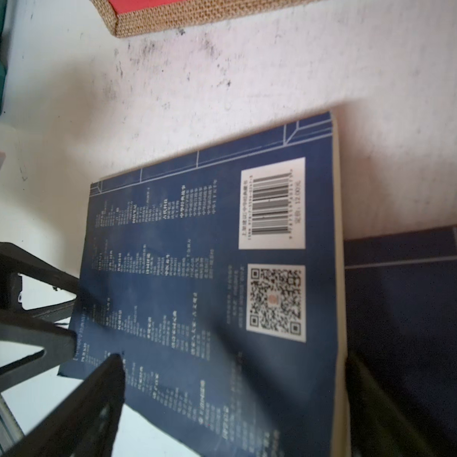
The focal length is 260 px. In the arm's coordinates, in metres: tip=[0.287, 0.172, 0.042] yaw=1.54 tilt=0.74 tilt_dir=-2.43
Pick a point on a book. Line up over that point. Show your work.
Book: pixel (211, 296)
Spot straight below the gripper: (247, 356)
Error right in the picture ~ -0.020 m
Error up in the picture ~ 0.020 m
Picture right, in the arm's axes = (cos(yaw), sin(yaw)) = (cos(1.54), sin(1.54)) = (0.031, 1.000)
Picture up, in the arm's axes = (-sin(yaw), cos(yaw)) = (-1.000, 0.031)
Move = error right * picture right + error up * picture up = -0.020 * (0.031, 1.000) + 0.020 * (-1.000, 0.031) = (-0.021, -0.019) m
Goal = tip + move = (0.287, 0.172) + (-0.021, -0.019) = (0.266, 0.153) m
Distance to move = sqrt((-0.021)**2 + (-0.019)**2) = 0.028 m
Lined up before the move (within 0.02 m)? 0.028 >= 0.02, so no
